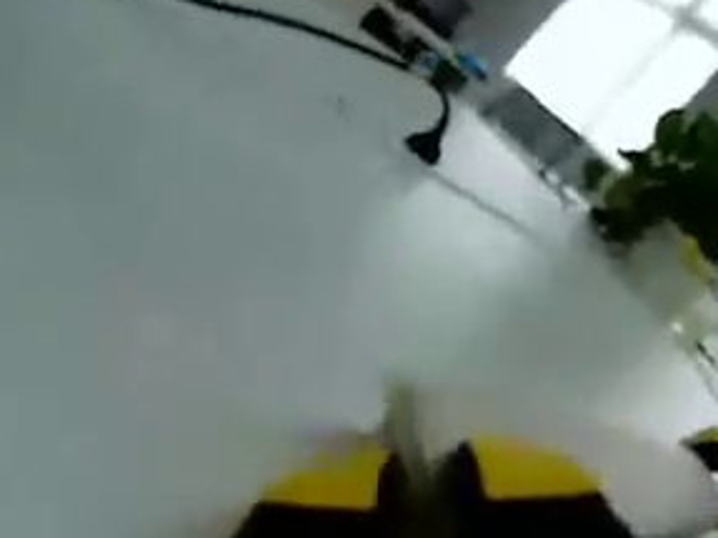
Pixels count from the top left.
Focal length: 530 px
Q1. camera to the surface at [669, 143] distance pls
Measure in inches. Reply in plain English.
A1. About 34.8 inches from the camera.

Q2. Looking at this photo, is the surface at [619, 101] or the potted plant located at [706, 193] farther from where the picture was taken? Reply in plain English.
A2. Probably the surface at [619, 101].

Q3. What's the depth of the plug located at [431, 141] in this frame? Measure in inches. Reply in plain English.
A3. Around 17.4 inches.

Q4. distance camera the surface at [549, 126]
Measure in inches. Reply in plain English.
A4. Looks like 107.1 inches.

Q5. is the surface at [616, 246] further away than 70 inches from cam
Return a boolean.
A5. false

Q6. how much further back is the surface at [616, 116] compared to the surface at [6, 136]
Measure in inches. Reply in plain English.
A6. Just about 112.1 inches.

